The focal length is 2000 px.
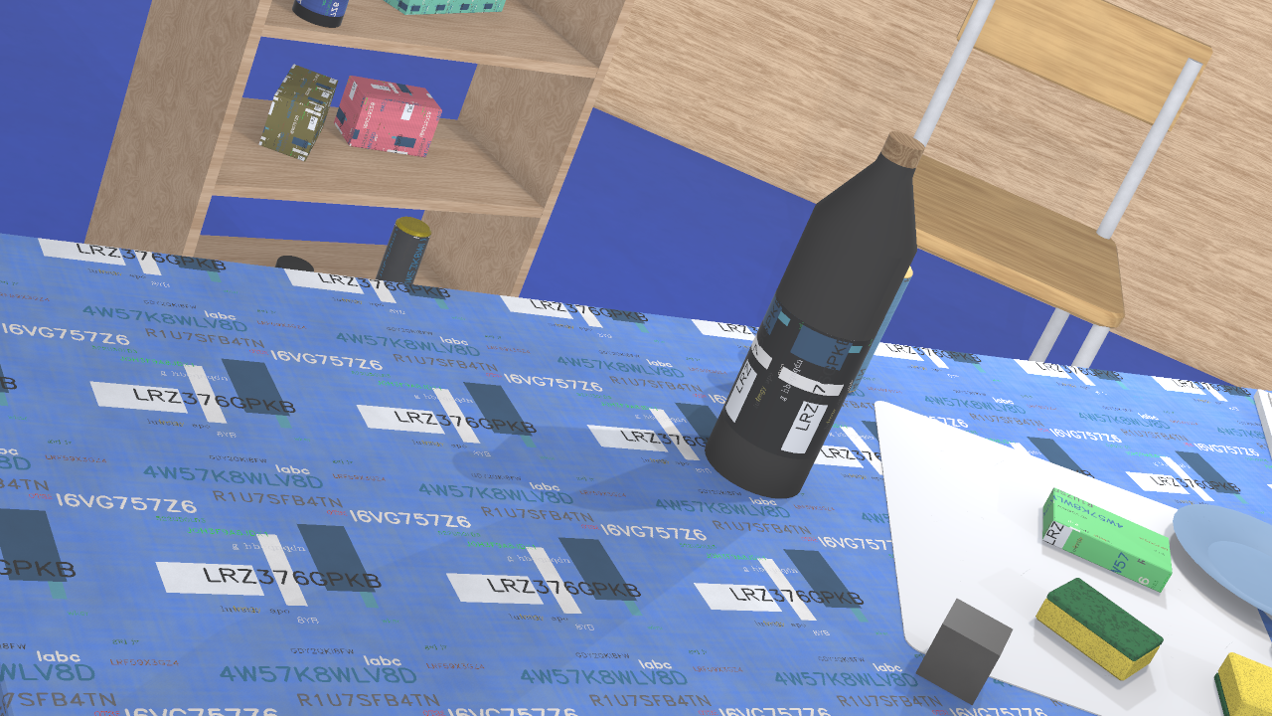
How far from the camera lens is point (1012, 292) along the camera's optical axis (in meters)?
4.639

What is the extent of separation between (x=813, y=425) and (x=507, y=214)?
125.4 cm

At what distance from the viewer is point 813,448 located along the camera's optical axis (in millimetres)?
1630

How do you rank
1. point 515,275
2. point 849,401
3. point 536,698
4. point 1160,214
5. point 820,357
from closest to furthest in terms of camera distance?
point 536,698, point 820,357, point 849,401, point 515,275, point 1160,214

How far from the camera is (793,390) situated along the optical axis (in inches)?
62.68

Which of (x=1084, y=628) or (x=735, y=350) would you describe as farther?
(x=735, y=350)

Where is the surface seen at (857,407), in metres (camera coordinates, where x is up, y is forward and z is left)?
(-0.046, 1.855, -0.205)

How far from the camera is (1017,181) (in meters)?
4.561

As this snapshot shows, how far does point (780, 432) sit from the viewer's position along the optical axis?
1.609 meters

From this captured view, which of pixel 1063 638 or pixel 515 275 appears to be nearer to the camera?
pixel 1063 638

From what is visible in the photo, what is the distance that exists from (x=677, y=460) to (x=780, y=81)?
3.036 meters

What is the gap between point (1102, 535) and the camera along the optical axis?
175.3 cm

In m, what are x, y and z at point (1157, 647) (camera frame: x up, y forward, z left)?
(-0.234, 1.617, -0.422)

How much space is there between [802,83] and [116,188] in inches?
86.60

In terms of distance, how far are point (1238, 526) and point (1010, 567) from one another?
0.344 m

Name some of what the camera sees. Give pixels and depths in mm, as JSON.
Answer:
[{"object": "bottle", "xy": [819, 326], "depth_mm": 1568}, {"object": "box", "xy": [1106, 540], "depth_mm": 1748}]

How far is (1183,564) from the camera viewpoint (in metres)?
1.819

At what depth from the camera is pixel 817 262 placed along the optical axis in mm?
1556
